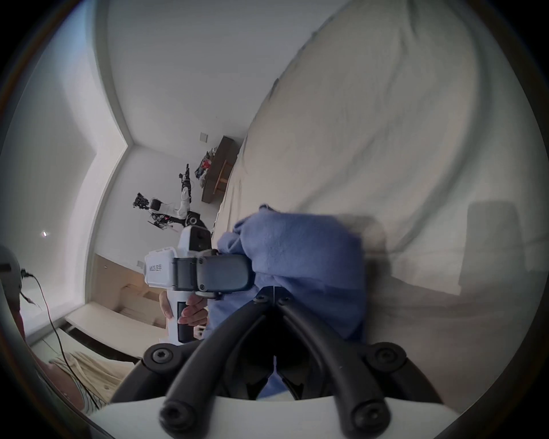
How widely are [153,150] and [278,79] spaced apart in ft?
7.702

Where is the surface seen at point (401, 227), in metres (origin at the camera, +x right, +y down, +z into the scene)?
(0.088, 0.006, 0.090)

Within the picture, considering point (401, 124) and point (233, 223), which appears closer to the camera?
point (401, 124)

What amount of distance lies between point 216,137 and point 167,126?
0.722 m

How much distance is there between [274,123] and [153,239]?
2.431 meters

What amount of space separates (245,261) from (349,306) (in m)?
0.093

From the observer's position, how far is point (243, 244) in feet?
0.455

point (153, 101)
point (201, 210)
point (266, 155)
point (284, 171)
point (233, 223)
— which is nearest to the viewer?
point (284, 171)

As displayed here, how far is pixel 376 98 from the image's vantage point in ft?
0.412

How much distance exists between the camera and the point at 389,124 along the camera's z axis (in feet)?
0.357

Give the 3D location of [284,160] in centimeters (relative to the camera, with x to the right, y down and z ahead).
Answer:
(2.1, -12.2, 32.1)

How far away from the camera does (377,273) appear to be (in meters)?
0.097

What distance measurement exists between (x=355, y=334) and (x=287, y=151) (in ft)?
1.089

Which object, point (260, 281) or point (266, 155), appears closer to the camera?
point (260, 281)

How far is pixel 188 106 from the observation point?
1.289m

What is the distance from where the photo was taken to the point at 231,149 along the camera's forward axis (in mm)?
1780

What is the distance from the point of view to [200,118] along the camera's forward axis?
57.58 inches

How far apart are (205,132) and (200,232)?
1.969m

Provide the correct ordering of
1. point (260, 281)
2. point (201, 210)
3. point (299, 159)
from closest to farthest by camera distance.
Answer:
point (260, 281)
point (299, 159)
point (201, 210)

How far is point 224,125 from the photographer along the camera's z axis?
157.4 cm

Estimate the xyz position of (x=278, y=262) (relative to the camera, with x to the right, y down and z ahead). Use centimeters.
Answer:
(0.3, 3.1, 11.3)

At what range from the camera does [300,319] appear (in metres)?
0.066

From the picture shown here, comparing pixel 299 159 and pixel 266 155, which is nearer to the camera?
pixel 299 159
